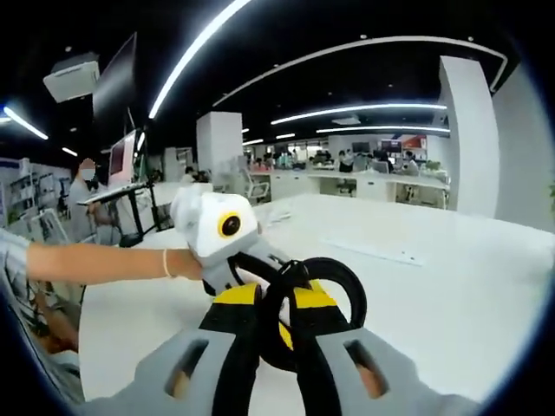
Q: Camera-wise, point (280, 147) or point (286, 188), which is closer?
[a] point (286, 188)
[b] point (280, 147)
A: a
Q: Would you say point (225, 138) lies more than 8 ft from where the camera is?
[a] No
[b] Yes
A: b
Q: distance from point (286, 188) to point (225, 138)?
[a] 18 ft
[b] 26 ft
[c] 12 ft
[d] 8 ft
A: d
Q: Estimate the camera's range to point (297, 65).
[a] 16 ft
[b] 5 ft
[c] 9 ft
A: c
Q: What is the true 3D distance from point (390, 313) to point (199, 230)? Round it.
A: 1 ft.
